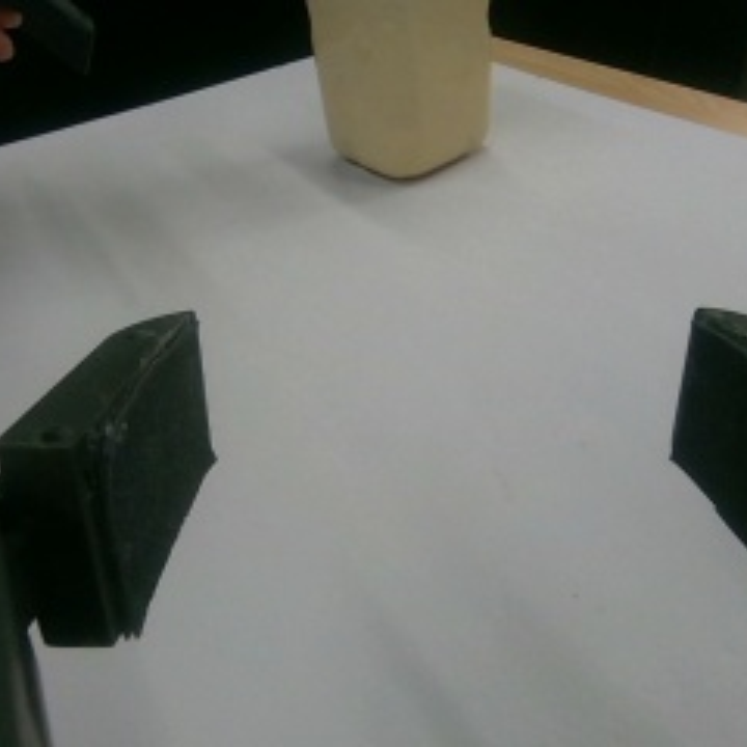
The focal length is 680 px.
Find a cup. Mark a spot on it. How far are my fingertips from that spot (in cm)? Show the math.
Where the fingertips would meet: at (447, 412), depth ≈ 11.2 cm
Cup: at (406, 82), depth ≈ 36.4 cm
Forward = object depth - fingertip depth = 36.4 - 11.2 = 25.2 cm
Right of the fingertips ≈ -0.2 cm
Down from the fingertips ≈ -16.3 cm
Total distance = sqrt(forward^2 + right^2 + down^2) = sqrt(25.2^2 + (-0.2)^2 + (-16.3)^2) = 30.0 cm
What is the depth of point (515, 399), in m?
0.26
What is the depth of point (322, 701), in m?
0.17
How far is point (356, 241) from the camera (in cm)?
36.0
